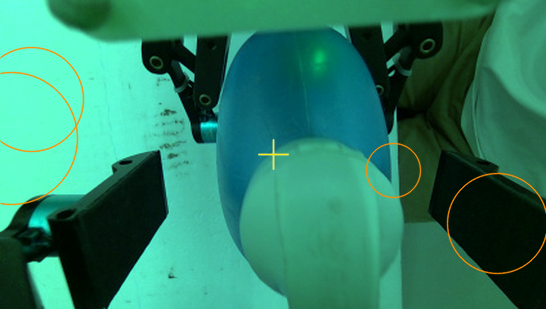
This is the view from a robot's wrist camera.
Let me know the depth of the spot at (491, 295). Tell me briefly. 100.9cm from the camera.
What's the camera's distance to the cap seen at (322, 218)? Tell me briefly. About 6.4cm from the camera.
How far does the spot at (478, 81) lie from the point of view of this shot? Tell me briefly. It's roughly 36.7cm from the lens.
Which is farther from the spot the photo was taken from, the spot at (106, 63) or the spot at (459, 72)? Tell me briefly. The more distant is the spot at (459, 72).
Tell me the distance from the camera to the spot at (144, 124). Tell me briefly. That's 29.1cm.
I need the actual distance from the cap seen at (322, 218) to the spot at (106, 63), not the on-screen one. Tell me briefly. Looks like 30.6cm.
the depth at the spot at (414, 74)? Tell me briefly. About 41.5cm.
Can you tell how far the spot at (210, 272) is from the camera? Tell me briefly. I'd estimate 30.9cm.
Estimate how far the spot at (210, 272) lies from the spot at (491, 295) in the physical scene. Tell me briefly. It comes to 117.4cm.
